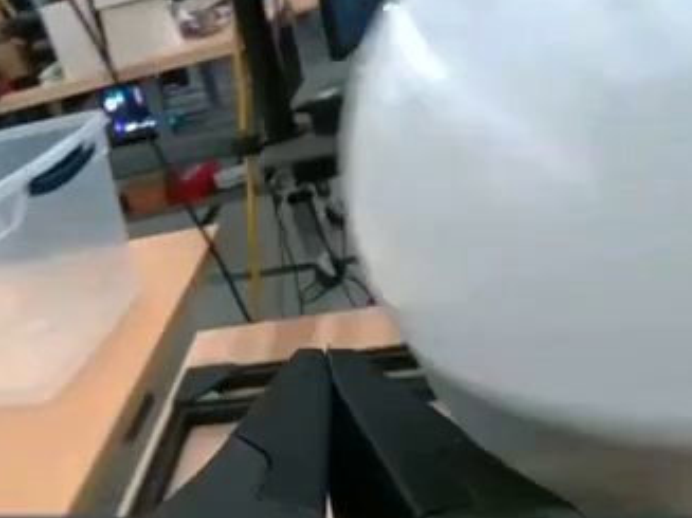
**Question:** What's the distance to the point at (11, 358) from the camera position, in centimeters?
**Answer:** 76.4

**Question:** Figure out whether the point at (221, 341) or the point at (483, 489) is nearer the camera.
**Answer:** point at (483, 489)

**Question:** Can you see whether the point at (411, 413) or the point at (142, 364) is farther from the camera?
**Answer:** point at (142, 364)

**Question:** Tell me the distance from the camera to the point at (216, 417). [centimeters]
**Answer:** 71.6

